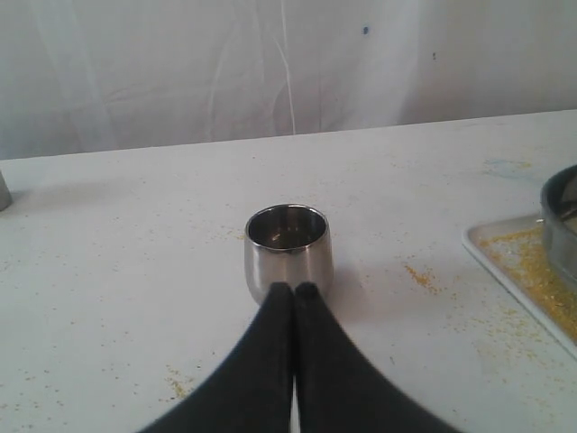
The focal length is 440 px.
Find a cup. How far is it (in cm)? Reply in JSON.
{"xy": [288, 252], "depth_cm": 32.7}
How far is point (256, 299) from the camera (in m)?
0.358
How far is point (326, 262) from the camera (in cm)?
34.9
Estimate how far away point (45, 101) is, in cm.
74.8
